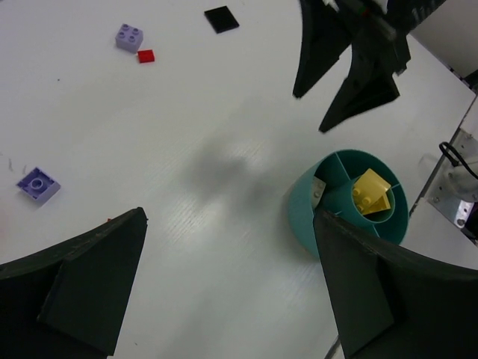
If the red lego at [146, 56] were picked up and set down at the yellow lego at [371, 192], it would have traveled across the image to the right.
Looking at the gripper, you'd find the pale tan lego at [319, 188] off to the right in this shot.
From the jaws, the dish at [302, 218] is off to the right as seen in the photo.
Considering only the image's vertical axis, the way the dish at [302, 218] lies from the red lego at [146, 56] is down.
